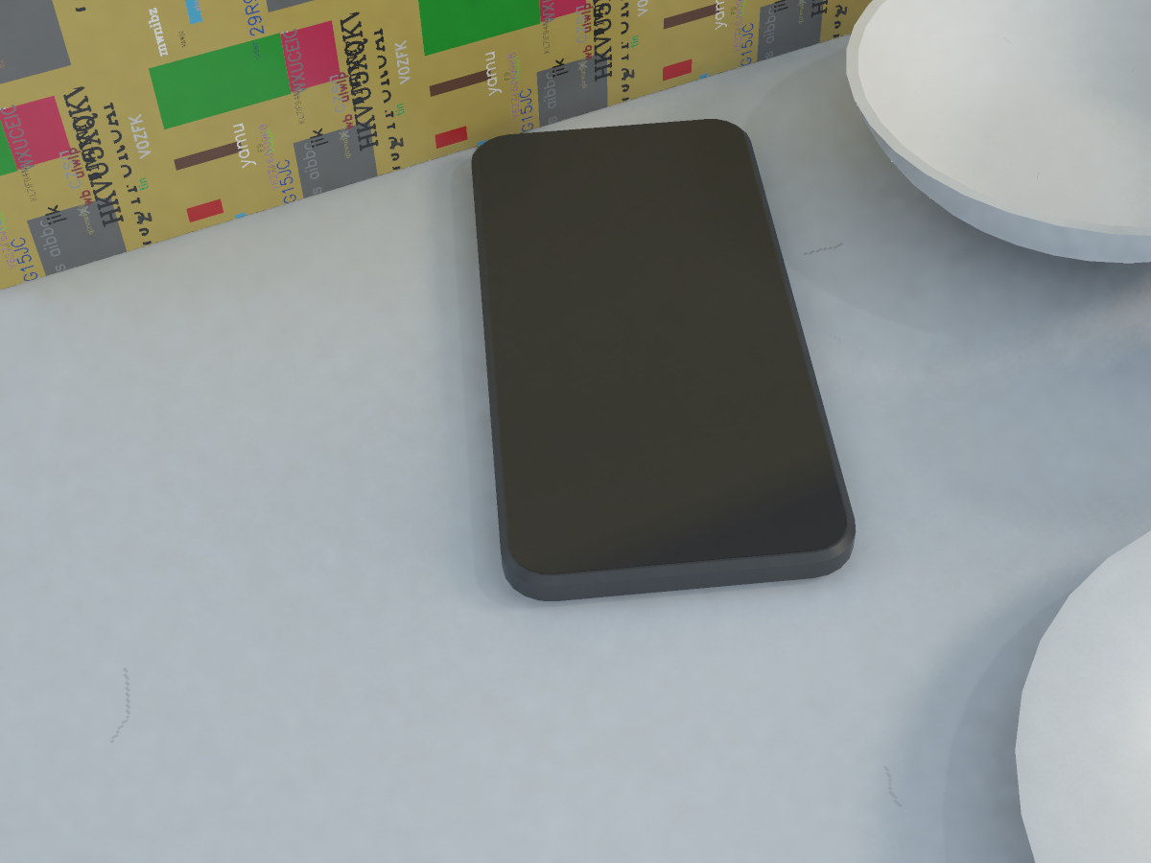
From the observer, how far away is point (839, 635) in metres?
0.329

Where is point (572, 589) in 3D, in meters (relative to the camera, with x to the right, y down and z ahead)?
(-0.001, 0.032, 0.333)

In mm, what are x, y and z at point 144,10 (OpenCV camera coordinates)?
(-100, -97, 376)

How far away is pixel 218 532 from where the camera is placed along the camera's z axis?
0.353 metres

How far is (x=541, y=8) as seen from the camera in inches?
16.69

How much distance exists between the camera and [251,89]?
403 mm

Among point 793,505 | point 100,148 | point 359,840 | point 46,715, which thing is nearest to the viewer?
point 359,840

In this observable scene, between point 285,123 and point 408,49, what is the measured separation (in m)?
0.036

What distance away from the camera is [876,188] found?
1.405ft

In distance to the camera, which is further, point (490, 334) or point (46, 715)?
point (490, 334)

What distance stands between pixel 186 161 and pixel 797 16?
17.8 centimetres

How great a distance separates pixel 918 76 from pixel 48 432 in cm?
24.3

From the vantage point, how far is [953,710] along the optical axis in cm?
31.6

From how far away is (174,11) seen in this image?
1.246 ft

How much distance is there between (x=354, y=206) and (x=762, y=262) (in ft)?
0.362

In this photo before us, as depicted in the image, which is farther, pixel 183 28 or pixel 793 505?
pixel 183 28

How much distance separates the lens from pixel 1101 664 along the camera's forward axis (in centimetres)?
30.8

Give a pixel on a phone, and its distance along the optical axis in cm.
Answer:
(647, 368), 37.2 cm
